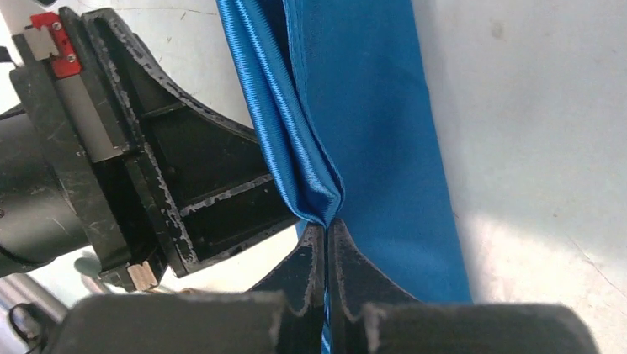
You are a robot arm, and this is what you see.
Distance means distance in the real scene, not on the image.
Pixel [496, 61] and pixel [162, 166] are 0.137 m apart.
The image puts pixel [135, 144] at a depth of 0.131 m.
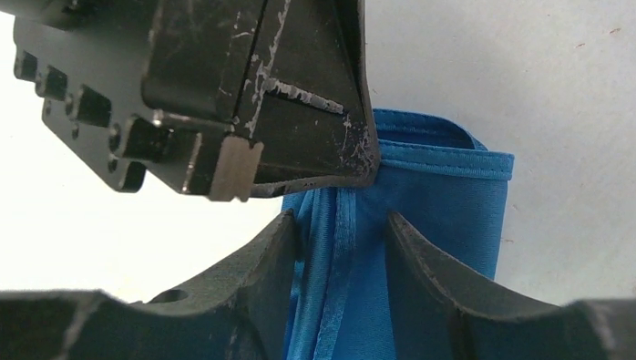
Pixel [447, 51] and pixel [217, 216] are 0.118 m apart.
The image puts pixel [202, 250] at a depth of 0.170 m.
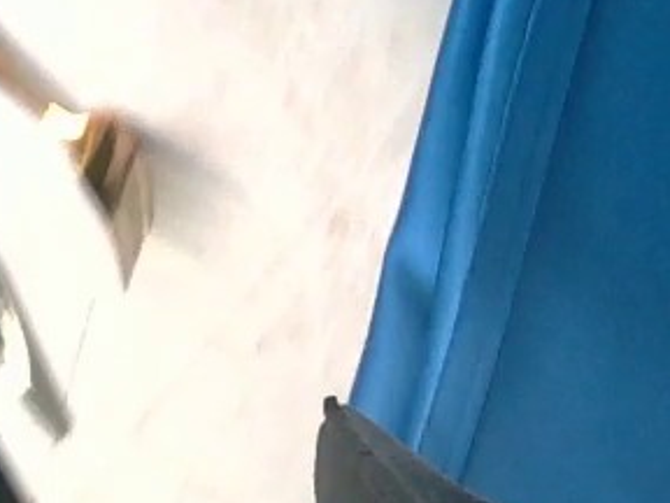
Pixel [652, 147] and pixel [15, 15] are 0.184 m apart.
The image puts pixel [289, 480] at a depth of 0.240 m.
